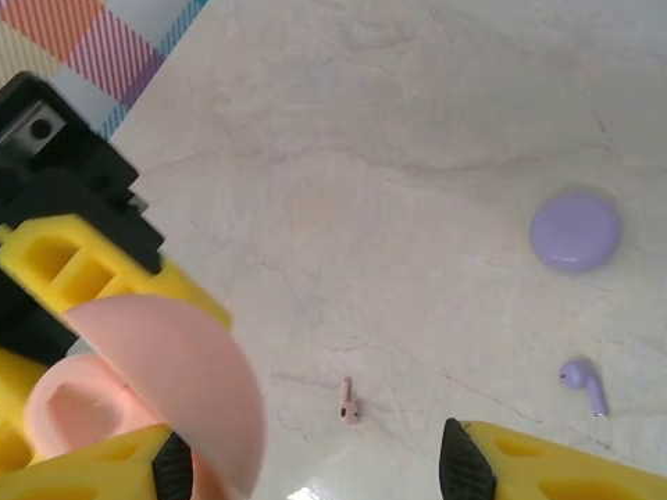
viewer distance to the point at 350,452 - 37.4 cm
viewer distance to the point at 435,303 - 38.2 cm
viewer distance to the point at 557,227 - 34.0 cm
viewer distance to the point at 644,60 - 37.0 cm
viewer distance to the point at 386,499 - 35.0 cm
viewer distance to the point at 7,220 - 12.3 cm
